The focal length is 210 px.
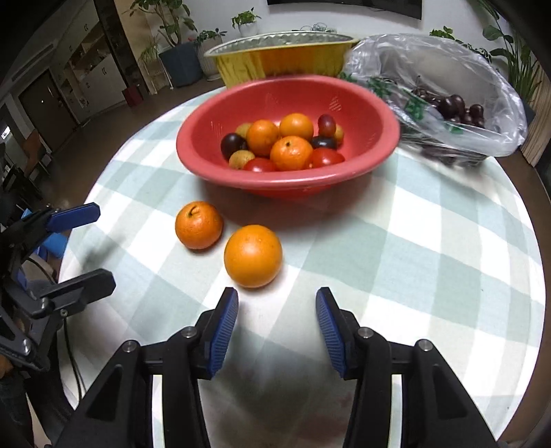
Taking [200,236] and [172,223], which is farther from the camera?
[172,223]

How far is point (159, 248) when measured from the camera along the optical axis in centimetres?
17.1

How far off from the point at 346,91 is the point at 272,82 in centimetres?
8.9

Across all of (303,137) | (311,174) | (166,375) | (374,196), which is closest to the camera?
(166,375)

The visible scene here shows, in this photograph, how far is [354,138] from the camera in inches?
7.43

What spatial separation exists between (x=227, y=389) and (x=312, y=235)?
12.7 cm

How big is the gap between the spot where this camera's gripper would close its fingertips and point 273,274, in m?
0.015

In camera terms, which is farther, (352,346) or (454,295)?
(454,295)

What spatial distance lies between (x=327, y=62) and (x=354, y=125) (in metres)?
0.109

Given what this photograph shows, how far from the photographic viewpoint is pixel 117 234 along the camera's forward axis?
18.9 centimetres

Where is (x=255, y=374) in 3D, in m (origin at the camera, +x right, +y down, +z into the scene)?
(-0.013, 0.086, 0.115)

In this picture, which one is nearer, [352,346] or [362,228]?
[352,346]

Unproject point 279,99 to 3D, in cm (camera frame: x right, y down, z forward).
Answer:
(0.4, -17.0, 21.8)

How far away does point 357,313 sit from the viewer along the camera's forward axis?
126 mm

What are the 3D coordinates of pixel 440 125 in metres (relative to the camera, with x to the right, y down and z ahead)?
(0.157, -0.109, 0.134)

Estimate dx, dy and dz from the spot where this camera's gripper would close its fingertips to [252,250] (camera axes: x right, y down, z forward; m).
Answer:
(-0.015, -0.030, -0.007)

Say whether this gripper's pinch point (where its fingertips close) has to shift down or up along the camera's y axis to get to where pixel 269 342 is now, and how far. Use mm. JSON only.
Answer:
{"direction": "down", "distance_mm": 30}

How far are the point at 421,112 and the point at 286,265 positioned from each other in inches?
7.92

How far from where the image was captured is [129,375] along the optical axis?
0.152 feet

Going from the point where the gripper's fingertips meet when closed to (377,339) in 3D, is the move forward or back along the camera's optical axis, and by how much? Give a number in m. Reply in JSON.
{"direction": "back", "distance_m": 0.063}

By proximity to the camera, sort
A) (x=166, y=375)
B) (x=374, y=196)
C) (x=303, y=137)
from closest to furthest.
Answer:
(x=166, y=375) → (x=374, y=196) → (x=303, y=137)

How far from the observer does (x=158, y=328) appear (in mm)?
136

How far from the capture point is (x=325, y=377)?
0.358 ft

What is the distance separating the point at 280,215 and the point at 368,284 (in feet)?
0.285

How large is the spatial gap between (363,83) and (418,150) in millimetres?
103

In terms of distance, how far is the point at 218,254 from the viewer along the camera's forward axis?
0.161m

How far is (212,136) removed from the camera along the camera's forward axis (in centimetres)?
19.4
